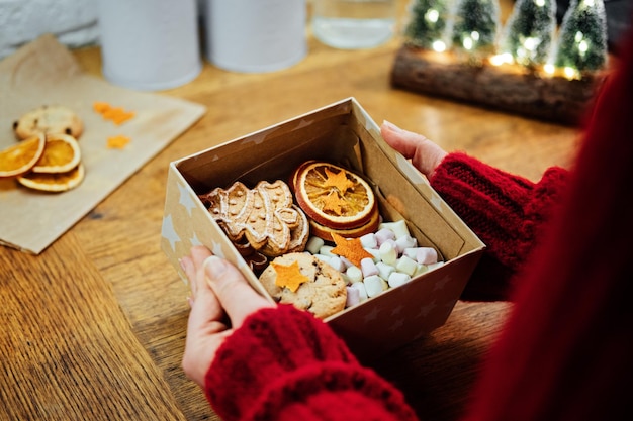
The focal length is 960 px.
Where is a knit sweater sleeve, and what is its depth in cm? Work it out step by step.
Position in the image: (498, 216)
Endpoints: (487, 165), (507, 297)
Apparent size = √((507 - 487)² + (297 - 165)²) = 134 px
Actual size ≈ 9.2 cm
Distance = focal length × actual size / apparent size = 960 × 9.2 / 134 = 65.9 cm
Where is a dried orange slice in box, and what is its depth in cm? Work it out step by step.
Position in the image: (334, 195)
Endpoints: (292, 174), (375, 216)
Apparent size = √((375 - 292)² + (216 - 174)²) = 93 px
Actual size ≈ 6.9 cm
Distance = focal length × actual size / apparent size = 960 × 6.9 / 93 = 71.2 cm
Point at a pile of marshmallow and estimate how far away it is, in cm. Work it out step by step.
Position in the image: (383, 261)
Endpoints: (306, 250), (437, 253)
Apparent size = √((437 - 306)² + (253 - 250)²) = 131 px
Actual size ≈ 9.1 cm
Distance = focal length × actual size / apparent size = 960 × 9.1 / 131 = 66.7 cm
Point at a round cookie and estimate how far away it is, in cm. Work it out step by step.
Position in the image: (309, 291)
Endpoints: (265, 269), (346, 299)
Apparent size = √((346 - 265)² + (299 - 269)²) = 86 px
Actual size ≈ 5.7 cm
Distance = focal length × actual size / apparent size = 960 × 5.7 / 86 = 63.6 cm
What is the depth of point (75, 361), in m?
0.669
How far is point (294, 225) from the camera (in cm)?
68.0
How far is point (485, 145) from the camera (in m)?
0.915
